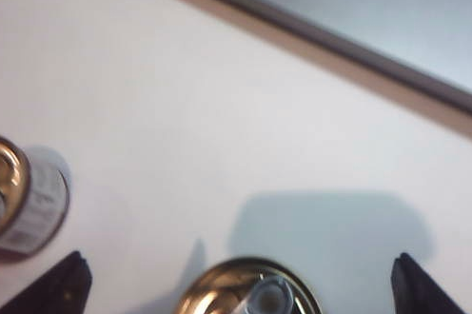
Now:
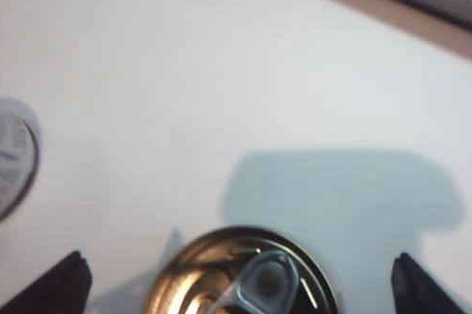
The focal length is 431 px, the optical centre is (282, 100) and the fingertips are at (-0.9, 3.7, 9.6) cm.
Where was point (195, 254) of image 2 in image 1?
[210, 279]
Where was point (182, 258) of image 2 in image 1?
[200, 282]
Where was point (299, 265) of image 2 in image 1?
[293, 288]
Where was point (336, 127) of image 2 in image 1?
[325, 175]
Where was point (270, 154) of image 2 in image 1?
[270, 196]
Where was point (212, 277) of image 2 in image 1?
[225, 298]
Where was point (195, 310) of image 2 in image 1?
out of view
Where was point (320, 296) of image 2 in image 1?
[310, 312]
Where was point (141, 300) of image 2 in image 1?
out of view
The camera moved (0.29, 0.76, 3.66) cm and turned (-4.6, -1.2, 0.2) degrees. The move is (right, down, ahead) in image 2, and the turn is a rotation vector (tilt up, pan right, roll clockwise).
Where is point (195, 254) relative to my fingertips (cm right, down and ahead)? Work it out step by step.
Match in image 1: (210, 279)
Lens distortion: small
With the camera's turn undone = (210, 279) rotated by (4.6, 1.2, -0.2) degrees = (222, 239)
Disparity in x = 222 − 195 = 27 px
Pixels from centre = 222 − 282 = -60 px
Depth = (focal length × move right − pixels from centre × move ahead) / disparity = (431 × 0.29 − (-60) × 3.66) / 27 = (124.99 − (-219.6)) / 27 = 344.59 / 27 = 12.8 cm
Right of the camera = (x − centre x) × depth / focal length = (195 − 282) × 12.8 / 431 = -2.6 cm
Down from the camera = (y − centre y) × depth / focal length = (254 − 100) × 12.8 / 431 = 4.6 cm
Offset = (right, down, depth) − fingertips = (-2.6, 4.6, 12.8) − (-0.9, 3.7, 9.6) = (-1.7, 0.9, 3.2) cm
Between the fingers? no
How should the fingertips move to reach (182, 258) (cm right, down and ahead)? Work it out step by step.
Match in image 1: (200, 282)
Lens distortion: small
With the camera's turn undone = (200, 282) rotated by (4.6, 1.2, -0.2) degrees = (212, 242)
Disparity in x = 212 − 182 = 30 px
Pixels from centre = 212 − 282 = -70 px
Depth = (focal length × move right − pixels from centre × move ahead) / disparity = (431 × 0.29 − (-70) × 3.66) / 30 = (124.99 − (-256.2)) / 30 = 381.19 / 30 = 12.7 cm
Right of the camera = (x − centre x) × depth / focal length = (182 − 282) × 12.7 / 431 = -2.9 cm
Down from the camera = (y − centre y) × depth / focal length = (258 − 100) × 12.7 / 431 = 4.7 cm
Offset = (right, down, depth) − fingertips = (-2.9, 4.7, 12.7) − (-0.9, 3.7, 9.6) = (-2.0, 1.0, 3.1) cm
Between the fingers? no
